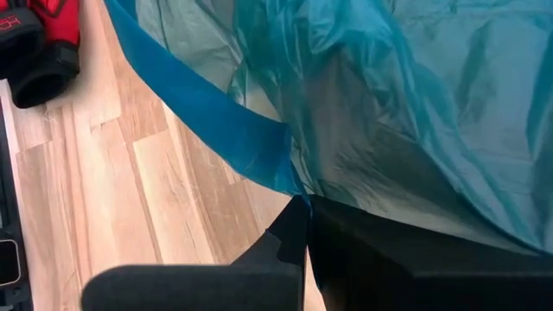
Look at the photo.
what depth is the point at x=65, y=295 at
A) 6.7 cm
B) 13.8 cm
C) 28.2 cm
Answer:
C) 28.2 cm
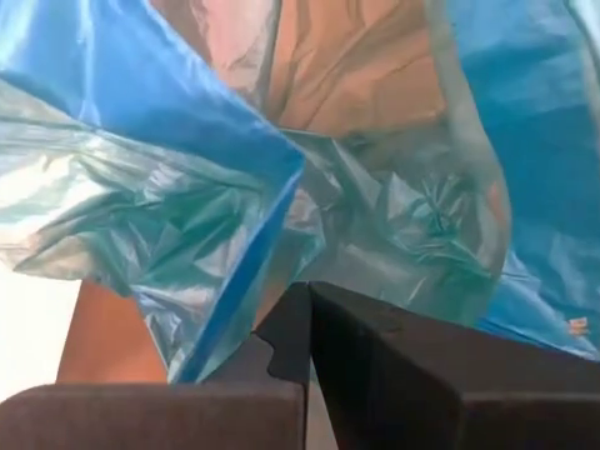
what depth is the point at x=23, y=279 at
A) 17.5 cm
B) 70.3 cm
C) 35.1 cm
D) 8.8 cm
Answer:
C) 35.1 cm
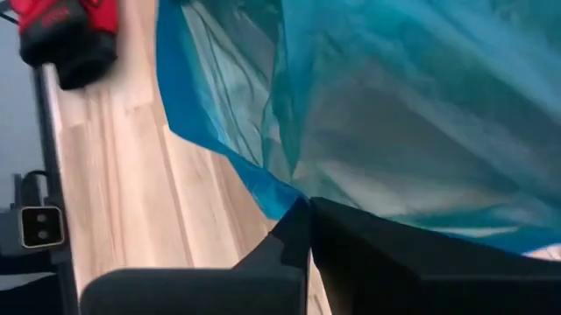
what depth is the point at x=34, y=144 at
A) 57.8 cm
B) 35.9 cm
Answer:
B) 35.9 cm
